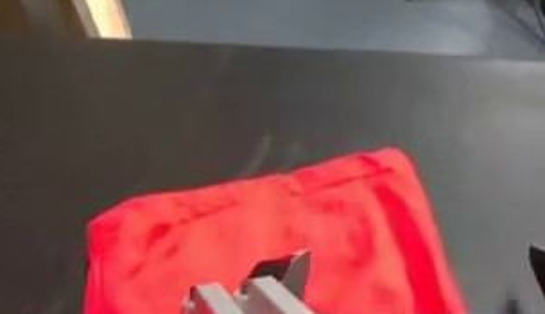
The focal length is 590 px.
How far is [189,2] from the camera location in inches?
95.37

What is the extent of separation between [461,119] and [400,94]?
42mm

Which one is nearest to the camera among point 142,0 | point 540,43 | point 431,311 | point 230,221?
point 431,311

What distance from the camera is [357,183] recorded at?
10.84 inches

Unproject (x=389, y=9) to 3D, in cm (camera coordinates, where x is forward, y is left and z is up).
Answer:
(213.7, -43.4, 54.6)

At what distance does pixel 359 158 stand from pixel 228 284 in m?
0.084

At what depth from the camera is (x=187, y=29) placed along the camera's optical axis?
2250mm

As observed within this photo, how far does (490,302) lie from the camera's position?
22.3 centimetres

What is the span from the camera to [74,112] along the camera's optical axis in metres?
0.367

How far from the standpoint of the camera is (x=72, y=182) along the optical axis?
12.53 inches

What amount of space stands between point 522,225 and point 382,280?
0.070m

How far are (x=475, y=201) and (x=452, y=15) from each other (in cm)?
192.4

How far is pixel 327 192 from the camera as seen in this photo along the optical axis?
0.275 meters

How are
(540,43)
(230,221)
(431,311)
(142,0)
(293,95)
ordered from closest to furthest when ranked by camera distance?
1. (431,311)
2. (230,221)
3. (293,95)
4. (540,43)
5. (142,0)

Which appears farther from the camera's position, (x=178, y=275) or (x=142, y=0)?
(x=142, y=0)

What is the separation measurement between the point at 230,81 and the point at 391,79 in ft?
0.322

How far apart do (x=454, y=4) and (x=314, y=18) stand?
0.525 meters

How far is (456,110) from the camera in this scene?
0.316 m

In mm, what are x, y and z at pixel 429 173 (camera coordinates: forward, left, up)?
(282, -77, -8)

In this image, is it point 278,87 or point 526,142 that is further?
point 278,87

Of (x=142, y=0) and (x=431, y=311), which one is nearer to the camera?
(x=431, y=311)

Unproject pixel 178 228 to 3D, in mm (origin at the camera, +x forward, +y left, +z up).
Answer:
(269, 39, -30)

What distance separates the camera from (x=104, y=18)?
1.109 m
